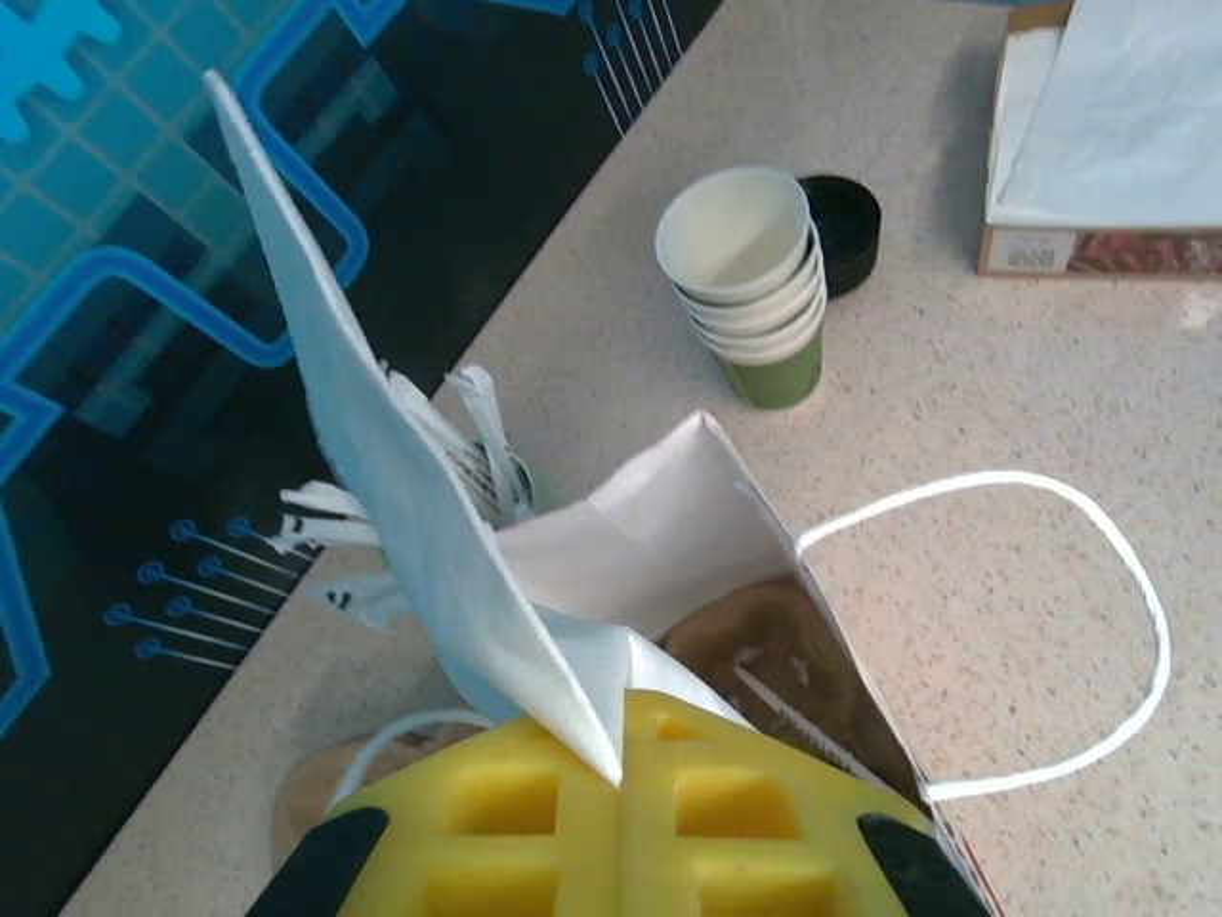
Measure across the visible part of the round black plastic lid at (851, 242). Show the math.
Real span ≈ 8.4 cm
Edge pixels: (834, 177), (862, 282)
Span in pixels = √((862 − 834)² + (282 − 177)²) = 109 px
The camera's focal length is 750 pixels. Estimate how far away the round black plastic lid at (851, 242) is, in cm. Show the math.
Depth = focal length × real span / span in pixels = 750 × 8.4 / 109 = 57.8 cm
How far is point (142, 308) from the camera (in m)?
0.47
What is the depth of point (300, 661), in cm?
61.3
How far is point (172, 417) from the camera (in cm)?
50.7
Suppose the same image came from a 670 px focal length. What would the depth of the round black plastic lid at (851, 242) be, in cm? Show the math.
Depth = focal length × real span / span in pixels = 670 × 8.4 / 109 = 51.6 cm
